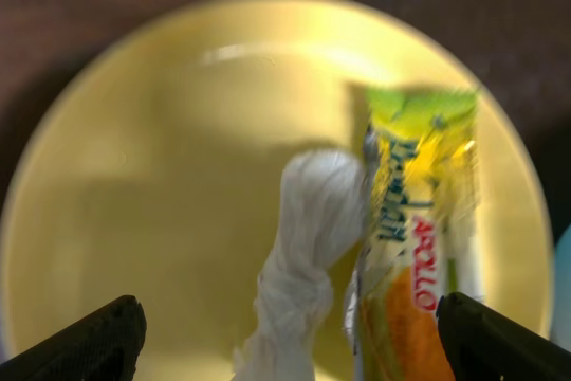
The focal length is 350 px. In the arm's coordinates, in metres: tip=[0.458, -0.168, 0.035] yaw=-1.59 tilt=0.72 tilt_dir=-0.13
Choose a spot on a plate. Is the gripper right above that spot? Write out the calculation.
Plate: pixel (224, 90)
Where the gripper would land: (279, 306)
Offset right in the picture ≈ -0.024 m
Offset up in the picture ≈ 0.084 m
Picture right, in the arm's axes = (cos(yaw), sin(yaw)) = (cos(-1.59), sin(-1.59)) = (-0.019, -1.000)
Picture up, in the arm's axes = (-sin(yaw), cos(yaw)) = (1.000, -0.019)
Move = offset right × picture right + offset up × picture up = -0.024 × (-0.019, -1.000) + 0.084 × (1.000, -0.019) = (0.084, 0.022) m
Goal = tip + move = (0.458, -0.168) + (0.084, 0.022) = (0.542, -0.146) m
Length of the move = √(0.084² + 0.022²) = 0.087 m
Lined up (within 0.02 m)? 0.087 ≥ 0.02, so no
